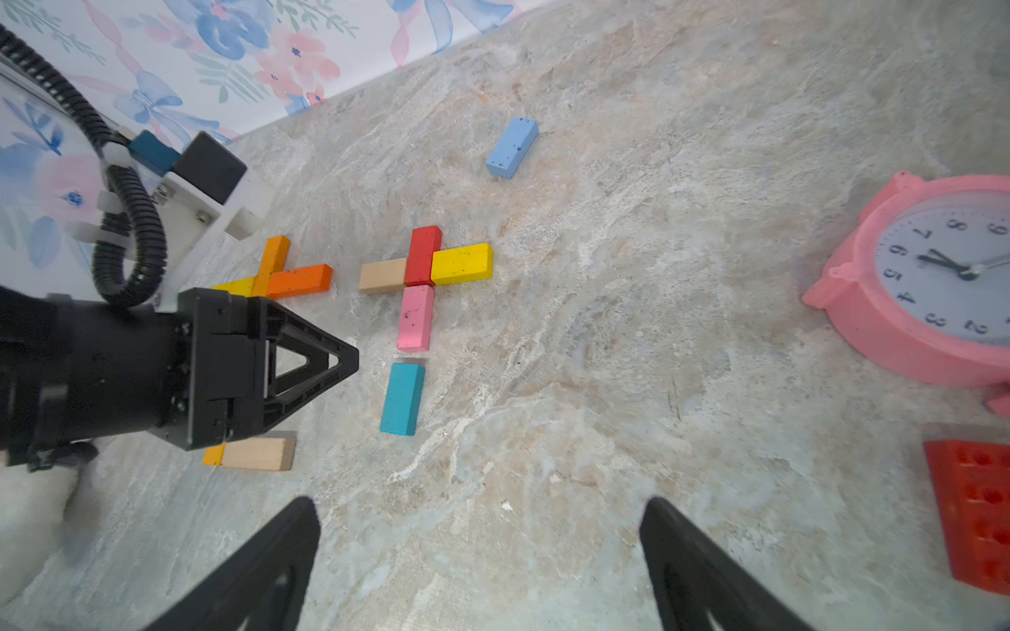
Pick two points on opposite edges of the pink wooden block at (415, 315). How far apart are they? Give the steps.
True span: about 6.3 cm
Opposite edges: (412, 351), (419, 285)
Span in pixels = sqrt((419 - 412)^2 + (351 - 285)^2) = 66 px
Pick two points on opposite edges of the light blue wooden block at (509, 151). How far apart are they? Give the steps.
True span: about 6.6 cm
Opposite edges: (495, 175), (529, 119)
Span in pixels = sqrt((529 - 495)^2 + (175 - 119)^2) = 66 px
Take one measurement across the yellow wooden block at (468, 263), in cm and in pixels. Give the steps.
True span: about 6.4 cm
Opposite edges: (431, 268), (492, 260)
Span in pixels = sqrt((492 - 431)^2 + (268 - 260)^2) = 62 px
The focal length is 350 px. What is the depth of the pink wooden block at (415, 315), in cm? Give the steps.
Depth = focal length * true span / span in pixels = 350 * 6.3 / 66 = 33.4 cm
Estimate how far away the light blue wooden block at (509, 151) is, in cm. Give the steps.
Depth = focal length * true span / span in pixels = 350 * 6.6 / 66 = 35.0 cm
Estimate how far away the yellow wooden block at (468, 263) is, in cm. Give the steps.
Depth = focal length * true span / span in pixels = 350 * 6.4 / 62 = 36.1 cm
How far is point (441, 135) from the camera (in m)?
0.440
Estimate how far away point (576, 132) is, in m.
0.366
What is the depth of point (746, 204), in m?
0.282
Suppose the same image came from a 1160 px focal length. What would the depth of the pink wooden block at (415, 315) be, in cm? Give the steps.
Depth = focal length * true span / span in pixels = 1160 * 6.3 / 66 = 110.7 cm
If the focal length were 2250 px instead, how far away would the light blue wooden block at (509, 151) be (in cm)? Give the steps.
Depth = focal length * true span / span in pixels = 2250 * 6.6 / 66 = 225.0 cm
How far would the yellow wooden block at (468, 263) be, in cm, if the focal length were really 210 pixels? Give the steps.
Depth = focal length * true span / span in pixels = 210 * 6.4 / 62 = 21.7 cm
